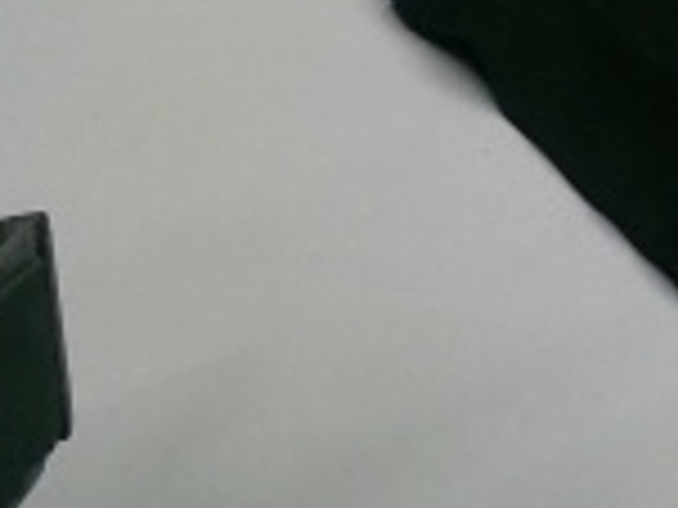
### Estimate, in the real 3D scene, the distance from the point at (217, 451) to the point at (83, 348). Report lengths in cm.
3.6

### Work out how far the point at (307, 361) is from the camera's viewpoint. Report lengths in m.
0.198

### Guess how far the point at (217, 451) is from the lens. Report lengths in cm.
18.3

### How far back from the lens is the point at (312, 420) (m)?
0.189

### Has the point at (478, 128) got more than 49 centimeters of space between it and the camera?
no

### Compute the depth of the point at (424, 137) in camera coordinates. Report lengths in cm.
24.4

